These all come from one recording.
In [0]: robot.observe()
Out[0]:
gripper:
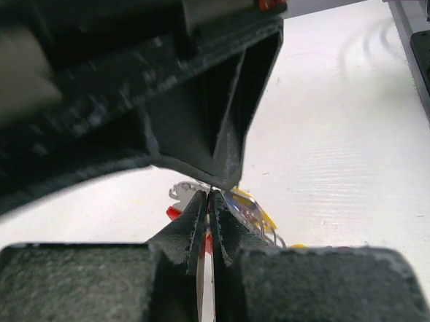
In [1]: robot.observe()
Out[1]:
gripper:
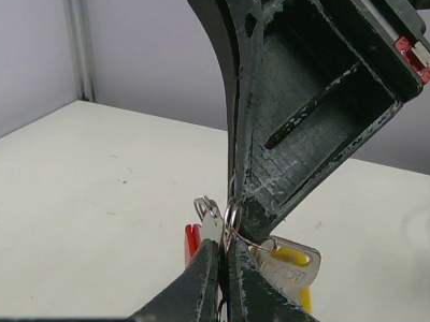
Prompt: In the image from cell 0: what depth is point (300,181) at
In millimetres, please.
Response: I'd say 310 millimeters.

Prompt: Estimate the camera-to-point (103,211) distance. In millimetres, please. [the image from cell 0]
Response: That's 378 millimeters.

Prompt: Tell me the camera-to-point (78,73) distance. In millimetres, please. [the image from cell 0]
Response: Somewhere near 47 millimeters.

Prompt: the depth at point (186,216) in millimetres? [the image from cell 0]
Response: The depth is 105 millimeters.

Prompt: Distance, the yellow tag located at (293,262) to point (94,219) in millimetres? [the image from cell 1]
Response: I get 399 millimeters.

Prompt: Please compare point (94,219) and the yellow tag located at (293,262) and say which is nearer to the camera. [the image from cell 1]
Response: It's the yellow tag located at (293,262).

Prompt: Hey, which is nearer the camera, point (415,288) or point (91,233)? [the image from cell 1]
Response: Point (415,288), I think.

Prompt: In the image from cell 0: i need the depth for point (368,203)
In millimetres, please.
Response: Approximately 270 millimeters.

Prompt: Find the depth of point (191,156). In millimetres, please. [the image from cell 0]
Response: Close to 102 millimeters.

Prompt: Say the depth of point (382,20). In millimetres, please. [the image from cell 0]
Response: Looks like 450 millimeters.

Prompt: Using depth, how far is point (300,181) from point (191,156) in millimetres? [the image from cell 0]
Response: 232 millimeters or so.

